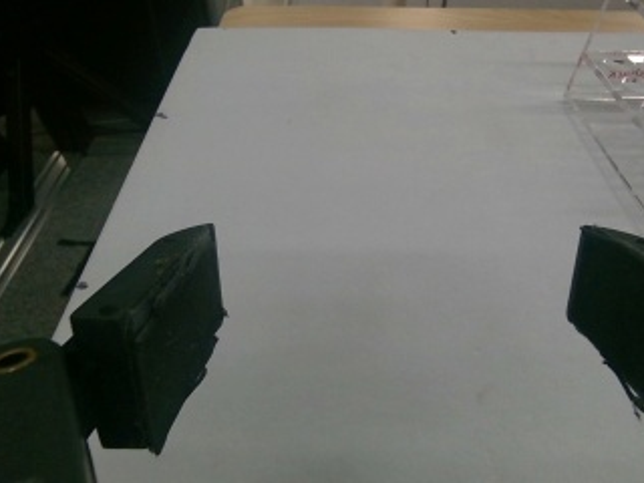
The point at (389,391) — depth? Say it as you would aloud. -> One hundred forty-eight millimetres.
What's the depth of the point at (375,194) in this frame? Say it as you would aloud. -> Two hundred sixteen millimetres.
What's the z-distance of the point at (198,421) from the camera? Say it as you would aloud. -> One hundred forty-three millimetres.
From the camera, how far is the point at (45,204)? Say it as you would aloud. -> One thousand one hundred thirty-eight millimetres.
